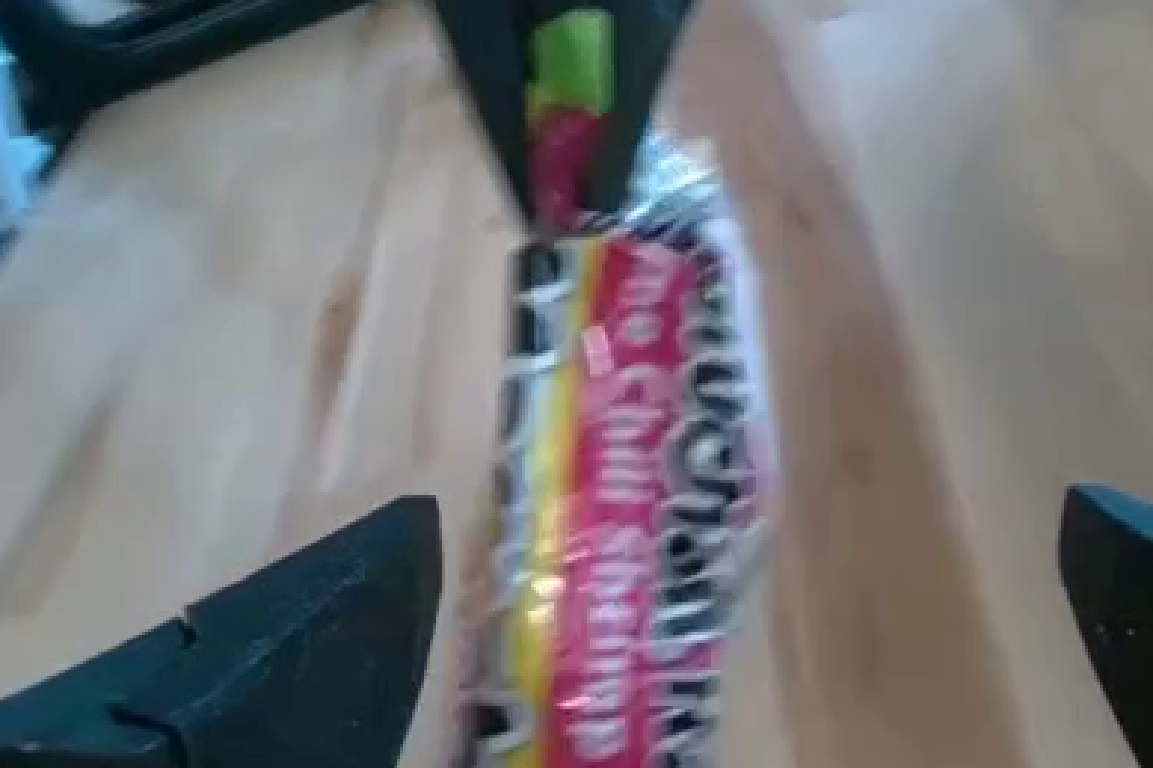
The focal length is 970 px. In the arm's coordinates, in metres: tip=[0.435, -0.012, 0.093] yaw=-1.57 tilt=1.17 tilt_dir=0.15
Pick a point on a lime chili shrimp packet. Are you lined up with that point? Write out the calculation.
Lime chili shrimp packet: pixel (632, 446)
Spot straight below the gripper: (762, 533)
Error right in the picture ≈ -0.011 m
Error up in the picture ≈ 0.005 m
Picture right, in the arm's axes = (cos(yaw), sin(yaw)) = (cos(-1.57), sin(-1.57)) = (0.001, -1.000)
Picture up, in the arm's axes = (-sin(yaw), cos(yaw)) = (1.000, 0.001)
Move = error right * picture right + error up * picture up = -0.011 * (0.001, -1.000) + 0.005 * (1.000, 0.001) = (0.005, 0.011) m
Target = tip + move = (0.435, -0.012) + (0.005, 0.011) = (0.440, -0.001) m
Distance to move = sqrt(0.005^2 + 0.011^2) = 0.012 m
Lined up (within 0.02 m)? 0.012 < 0.02, so yes
